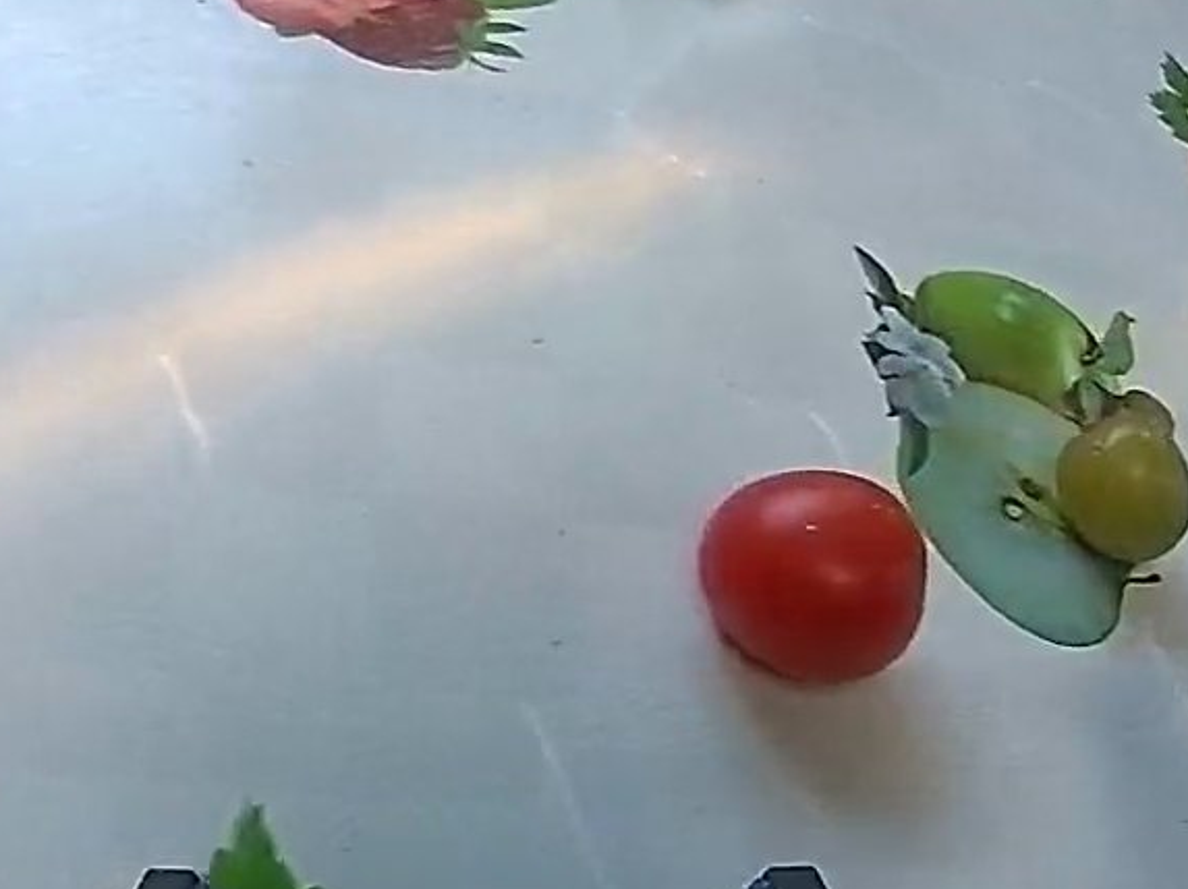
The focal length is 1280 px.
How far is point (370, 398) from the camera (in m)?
0.205
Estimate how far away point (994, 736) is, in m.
0.197
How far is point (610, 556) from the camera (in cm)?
19.9
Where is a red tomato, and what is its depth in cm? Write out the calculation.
Pixel: (811, 562)
Opposite edges: (699, 577), (925, 577)
Size in pixels = 925 - 699 = 226 px
Real size: about 3.4 cm
Depth = focal length * real size / size in pixels = 1280 * 3.4 / 226 = 19.3 cm
